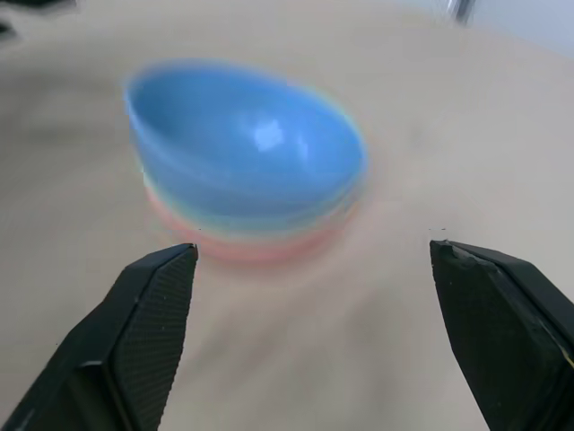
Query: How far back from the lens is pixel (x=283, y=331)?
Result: 19.8 centimetres
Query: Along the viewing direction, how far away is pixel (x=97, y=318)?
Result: 6.3 centimetres
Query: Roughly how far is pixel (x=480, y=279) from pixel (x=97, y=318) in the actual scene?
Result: 7.7 centimetres
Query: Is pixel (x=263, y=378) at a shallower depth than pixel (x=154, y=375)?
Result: nope
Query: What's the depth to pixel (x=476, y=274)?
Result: 7.7 centimetres
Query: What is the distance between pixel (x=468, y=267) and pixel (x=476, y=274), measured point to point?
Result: 0.3 centimetres
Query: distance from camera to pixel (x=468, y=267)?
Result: 8.0 centimetres
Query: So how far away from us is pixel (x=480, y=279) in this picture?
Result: 7.5 centimetres
